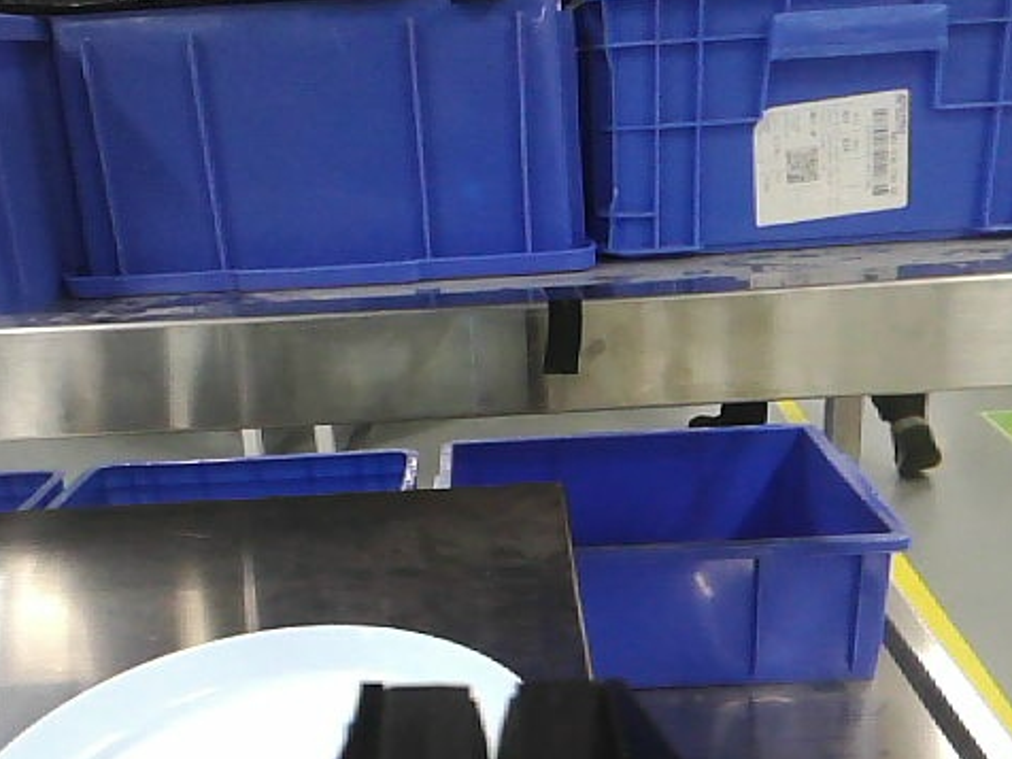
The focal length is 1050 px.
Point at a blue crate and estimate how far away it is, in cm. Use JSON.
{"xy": [734, 547], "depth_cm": 106.8}
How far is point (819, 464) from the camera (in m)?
1.194
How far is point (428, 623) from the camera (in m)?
0.443
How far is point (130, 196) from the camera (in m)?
0.691
